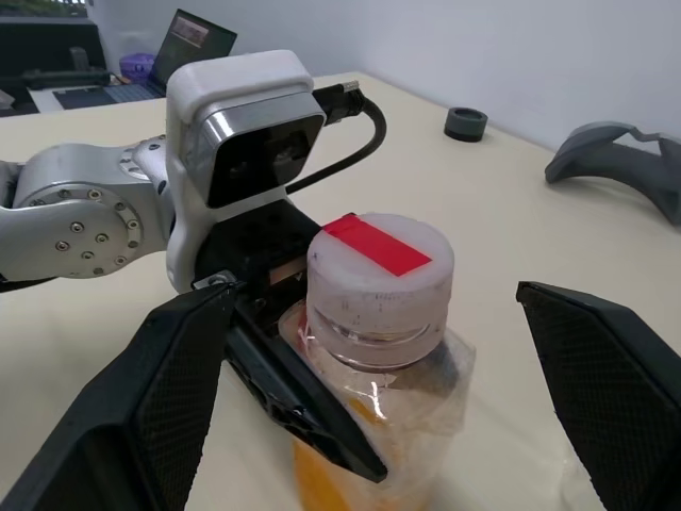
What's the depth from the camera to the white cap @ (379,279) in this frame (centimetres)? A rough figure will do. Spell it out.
Eleven centimetres.
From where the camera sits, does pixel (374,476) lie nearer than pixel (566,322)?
No.
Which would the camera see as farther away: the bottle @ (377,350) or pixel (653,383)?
The bottle @ (377,350).
